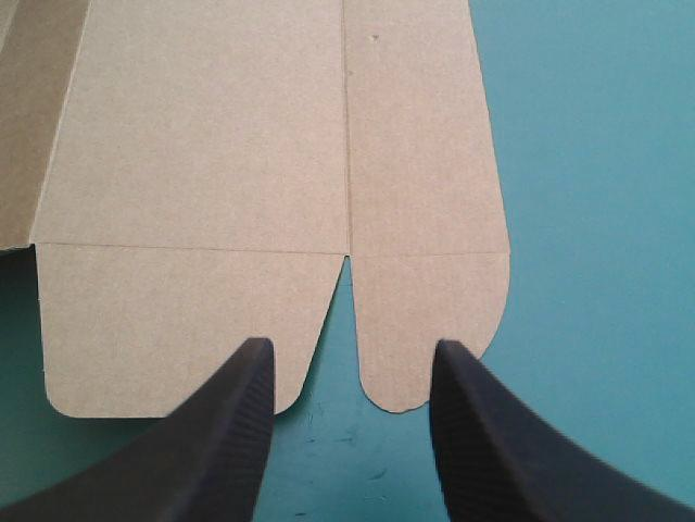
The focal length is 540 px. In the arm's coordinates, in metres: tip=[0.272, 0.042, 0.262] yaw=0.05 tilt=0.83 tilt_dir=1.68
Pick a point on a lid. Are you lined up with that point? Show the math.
Lid: at (216, 163)
Where the gripper would land, going straight down: (367, 452)
Offset right in the picture: about -0.100 m
Offset up in the picture: about 0.176 m
Picture right, in the arm's axes = (cos(yaw), sin(yaw)) = (cos(0.05), sin(0.05)) = (0.999, 0.050)
Picture up, in the arm's axes = (-sin(yaw), cos(yaw)) = (-0.050, 0.999)
Move = offset right * picture right + offset up * picture up = -0.100 * (0.999, 0.050) + 0.176 * (-0.050, 0.999) = (-0.109, 0.171) m
Goal = tip + move = (0.272, 0.042) + (-0.109, 0.171) = (0.163, 0.213) m
Length of the move = sqrt((-0.109)^2 + 0.171^2) = 0.203 m
Lined up (within 0.02 m)? 0.203 >= 0.02, so no
